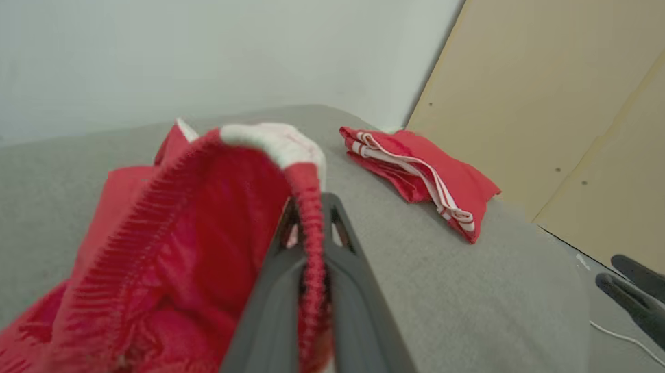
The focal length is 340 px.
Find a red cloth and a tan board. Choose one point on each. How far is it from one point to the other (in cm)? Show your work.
Red cloth: at (402, 157), depth ≈ 39.6 cm
Tan board: at (526, 21), depth ≈ 108.6 cm
Gap across the image ≈ 75.7 cm
Depth gap = 108.6 − 39.6 = 69.0 cm
Distance = √(gap across the image² + depth gap²) = √(75.7² + 69.0²) = 102.4 cm
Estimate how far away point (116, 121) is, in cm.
54.6
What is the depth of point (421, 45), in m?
1.193
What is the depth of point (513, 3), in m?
1.110
